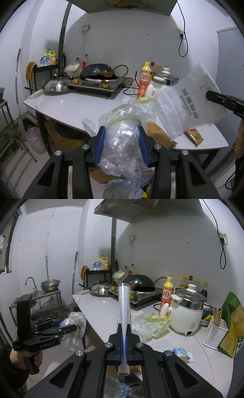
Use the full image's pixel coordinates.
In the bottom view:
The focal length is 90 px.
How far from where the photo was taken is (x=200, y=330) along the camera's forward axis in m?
0.371

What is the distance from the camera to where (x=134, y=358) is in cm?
7.0

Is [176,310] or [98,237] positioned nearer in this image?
[176,310]

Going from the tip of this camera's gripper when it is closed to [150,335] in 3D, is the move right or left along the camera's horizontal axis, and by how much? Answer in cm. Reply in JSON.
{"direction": "right", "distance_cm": 10.7}

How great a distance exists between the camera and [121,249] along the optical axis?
116.9 cm

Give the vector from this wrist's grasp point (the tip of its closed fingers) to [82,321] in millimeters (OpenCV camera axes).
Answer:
(-106, 16, 90)

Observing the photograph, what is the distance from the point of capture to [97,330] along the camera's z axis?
1.326 feet

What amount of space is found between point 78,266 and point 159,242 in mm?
1332

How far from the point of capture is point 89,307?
23.74 inches

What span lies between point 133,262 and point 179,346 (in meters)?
0.995

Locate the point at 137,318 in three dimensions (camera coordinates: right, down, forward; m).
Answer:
(0.064, 0.076, 0.422)

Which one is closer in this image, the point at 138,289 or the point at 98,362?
the point at 98,362

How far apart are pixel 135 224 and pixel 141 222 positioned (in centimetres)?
10.0

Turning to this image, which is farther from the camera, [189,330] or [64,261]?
[64,261]

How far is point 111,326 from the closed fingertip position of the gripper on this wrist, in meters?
0.321

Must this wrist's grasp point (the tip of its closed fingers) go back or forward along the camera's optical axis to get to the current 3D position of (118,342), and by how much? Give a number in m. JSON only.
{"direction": "back", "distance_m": 0.040}

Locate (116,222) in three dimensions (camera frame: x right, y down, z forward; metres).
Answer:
(-0.104, -1.187, 1.045)

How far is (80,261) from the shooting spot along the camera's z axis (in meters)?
1.269

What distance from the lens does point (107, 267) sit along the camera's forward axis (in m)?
1.214

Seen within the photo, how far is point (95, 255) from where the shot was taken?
3.911 ft

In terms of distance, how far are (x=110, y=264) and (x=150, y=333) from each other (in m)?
1.155

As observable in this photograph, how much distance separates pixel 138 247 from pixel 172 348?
40.00 inches

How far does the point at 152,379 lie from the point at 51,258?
5.821 feet

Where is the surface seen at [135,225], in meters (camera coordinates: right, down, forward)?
(0.142, -0.920, 0.869)

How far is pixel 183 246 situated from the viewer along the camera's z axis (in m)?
0.554

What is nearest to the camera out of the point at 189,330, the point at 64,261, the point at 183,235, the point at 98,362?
the point at 98,362

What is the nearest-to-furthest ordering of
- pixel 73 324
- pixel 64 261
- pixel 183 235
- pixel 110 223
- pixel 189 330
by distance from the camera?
1. pixel 73 324
2. pixel 189 330
3. pixel 183 235
4. pixel 110 223
5. pixel 64 261
